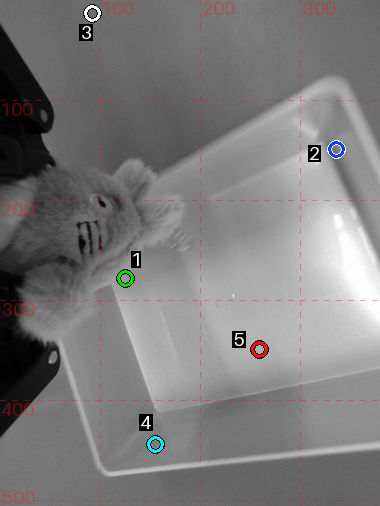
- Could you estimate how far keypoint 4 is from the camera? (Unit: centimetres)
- 31.4 cm.
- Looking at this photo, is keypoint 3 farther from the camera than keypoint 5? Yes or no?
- Yes.
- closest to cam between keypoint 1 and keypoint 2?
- Keypoint 2.
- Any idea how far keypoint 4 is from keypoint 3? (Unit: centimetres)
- 53.3 cm.
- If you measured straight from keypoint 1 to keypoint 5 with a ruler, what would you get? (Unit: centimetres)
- 18.7 cm.
